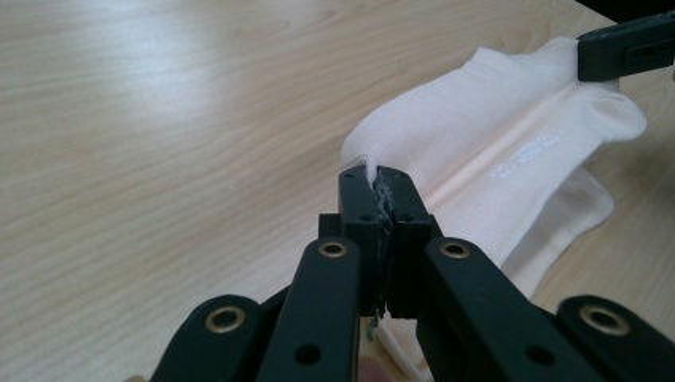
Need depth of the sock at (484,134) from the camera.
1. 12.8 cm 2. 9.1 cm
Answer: 1
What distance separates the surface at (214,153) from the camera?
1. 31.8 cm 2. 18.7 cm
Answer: 2
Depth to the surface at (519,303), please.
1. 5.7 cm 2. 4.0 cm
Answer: 1
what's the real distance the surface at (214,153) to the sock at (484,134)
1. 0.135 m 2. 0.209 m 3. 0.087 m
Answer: 1
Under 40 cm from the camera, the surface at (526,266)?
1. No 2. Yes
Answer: 2
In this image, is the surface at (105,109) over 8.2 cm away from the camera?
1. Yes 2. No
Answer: 1
